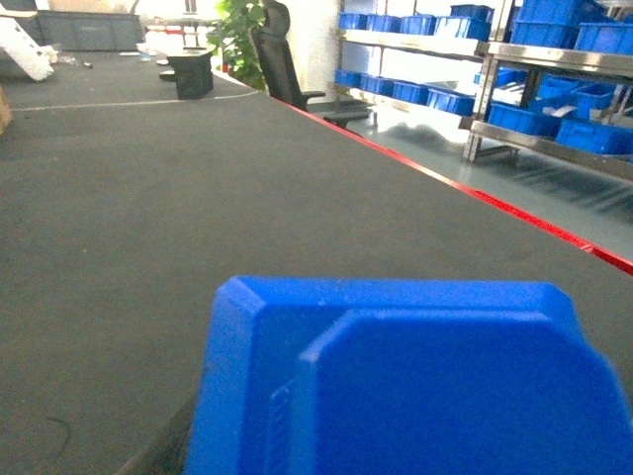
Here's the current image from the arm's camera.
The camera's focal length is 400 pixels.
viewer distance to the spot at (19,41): 56.7 inches.
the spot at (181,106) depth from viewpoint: 48.9 inches.
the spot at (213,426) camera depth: 2.6 inches.
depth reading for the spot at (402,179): 31.1 inches.
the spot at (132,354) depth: 14.4 inches.
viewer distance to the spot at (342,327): 2.0 inches.
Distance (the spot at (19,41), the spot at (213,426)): 75.4 inches.
